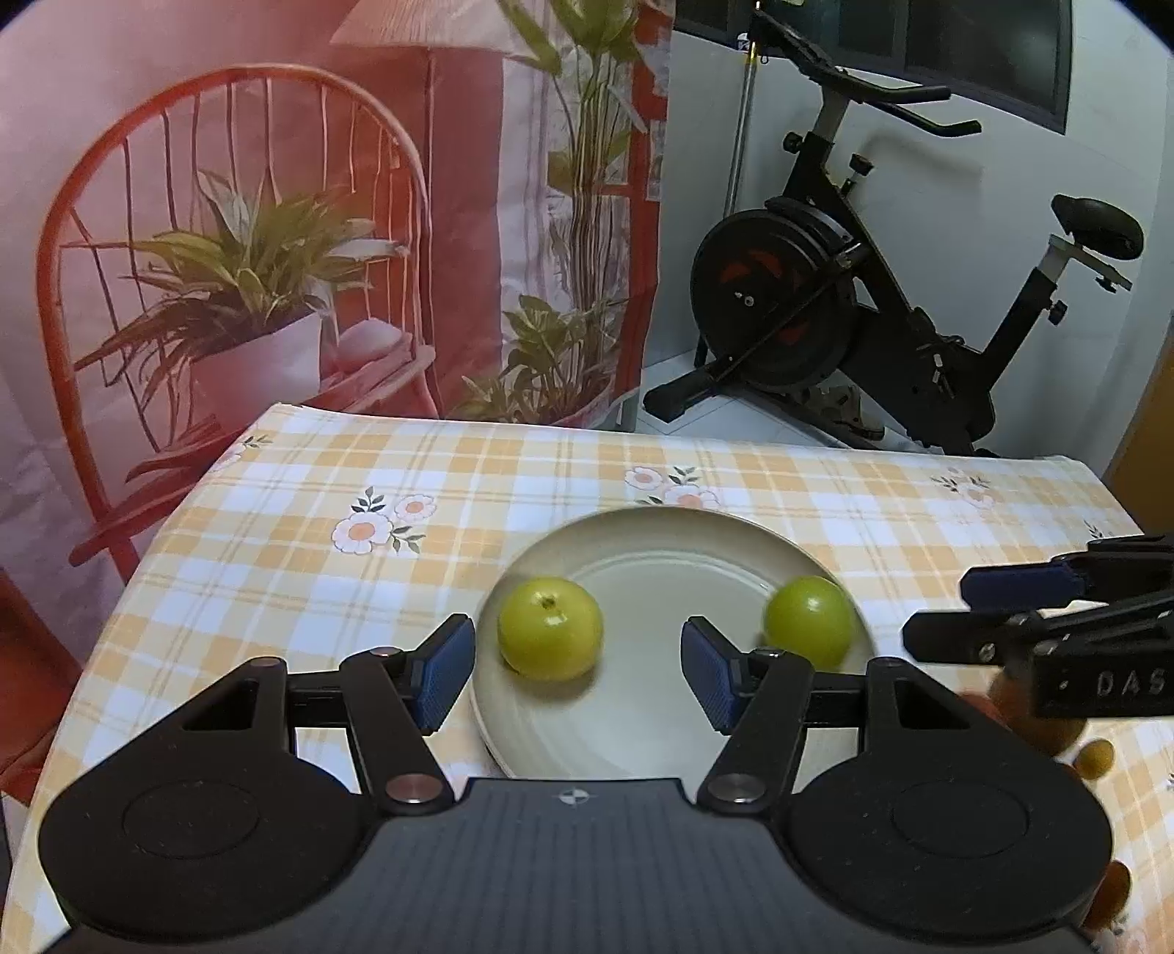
The physical width of the yellow-green fruit near (548, 624) comes out to 47 mm.
